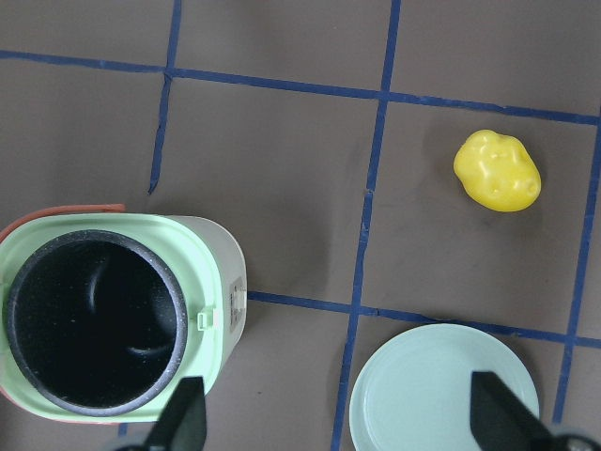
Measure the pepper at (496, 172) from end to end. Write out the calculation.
Real span: about 9.1 cm
Edge pixels: (474, 134), (519, 210)
Apparent span = sqrt((519 - 474)^2 + (210 - 134)^2) = 88 px
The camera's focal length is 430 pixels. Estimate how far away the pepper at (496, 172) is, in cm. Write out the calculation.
Depth = focal length * real span / apparent span = 430 * 9.1 / 88 = 44.5 cm
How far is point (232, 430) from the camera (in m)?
0.503
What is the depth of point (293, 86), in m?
0.487
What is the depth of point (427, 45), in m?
0.478
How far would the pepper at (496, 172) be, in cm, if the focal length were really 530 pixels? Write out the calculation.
Depth = focal length * real span / apparent span = 530 * 9.1 / 88 = 54.8 cm
